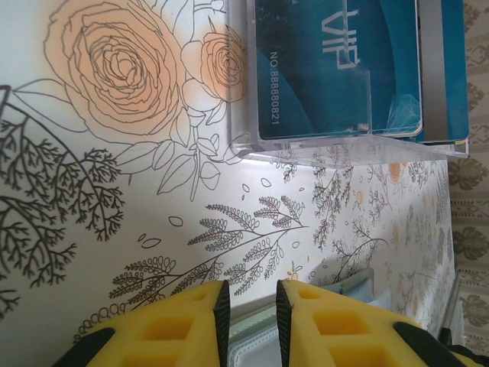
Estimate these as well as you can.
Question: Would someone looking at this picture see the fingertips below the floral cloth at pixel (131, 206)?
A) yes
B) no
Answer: A

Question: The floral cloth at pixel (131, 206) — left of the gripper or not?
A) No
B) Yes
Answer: B

